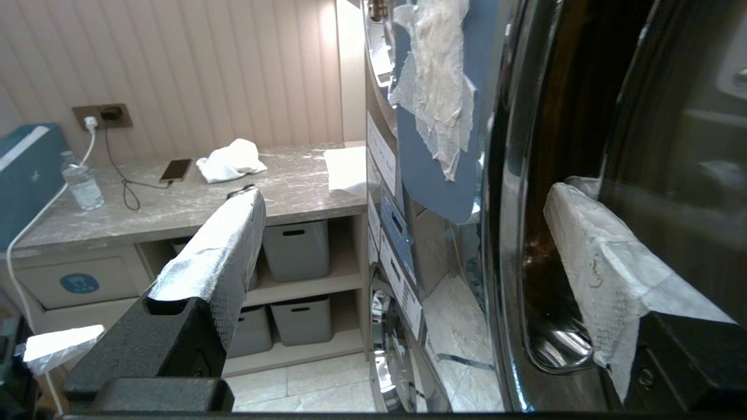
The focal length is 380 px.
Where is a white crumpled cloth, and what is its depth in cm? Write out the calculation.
Location: (230, 160)
Edge pixels: (203, 178), (257, 151)
Span in the image = √((257 - 203)² + (178 - 151)²) = 60 px
Real span ≈ 21.2 cm
Depth = focal length · real span / span in the image = 380 · 21.2 / 60 = 134.3 cm
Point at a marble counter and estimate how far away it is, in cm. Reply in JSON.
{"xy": [175, 204], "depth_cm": 124.8}
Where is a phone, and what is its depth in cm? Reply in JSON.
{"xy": [175, 169], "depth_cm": 143.9}
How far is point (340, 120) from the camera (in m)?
1.574
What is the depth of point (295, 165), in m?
1.459
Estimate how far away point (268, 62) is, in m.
1.399
